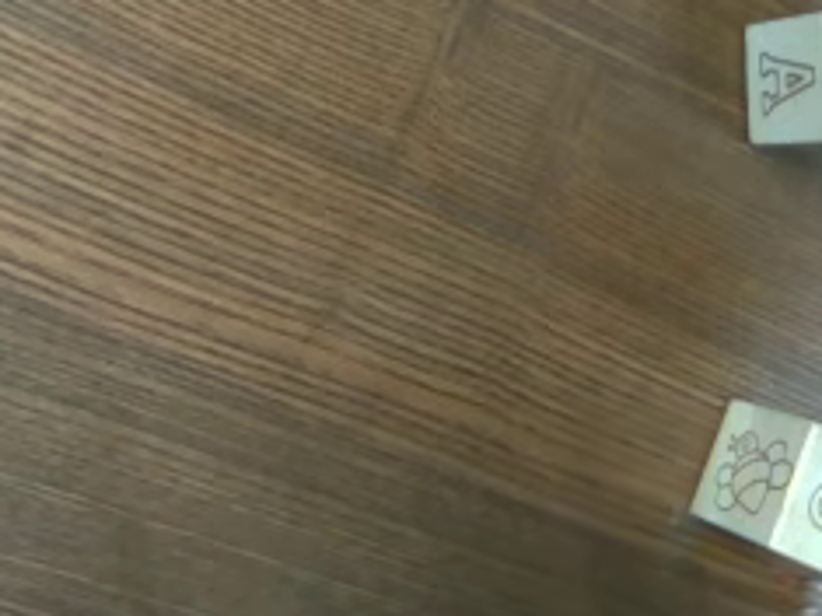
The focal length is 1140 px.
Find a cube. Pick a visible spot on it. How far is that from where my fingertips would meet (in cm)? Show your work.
Where the fingertips would meet: pixel (316, 545), depth ≈ 9.5 cm
Cube: pixel (799, 484), depth ≈ 25.2 cm
Forward = object depth − fingertip depth = 25.2 − 9.5 = 15.7 cm
Right of the fingertips ≈ 10.6 cm
Down from the fingertips ≈ 4.2 cm
Straight-line distance = √(forward² + right² + down²) = √(15.7² + 10.6² + 4.2²) = 19.4 cm
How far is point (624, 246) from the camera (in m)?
0.274
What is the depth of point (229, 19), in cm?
24.4
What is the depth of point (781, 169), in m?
0.289
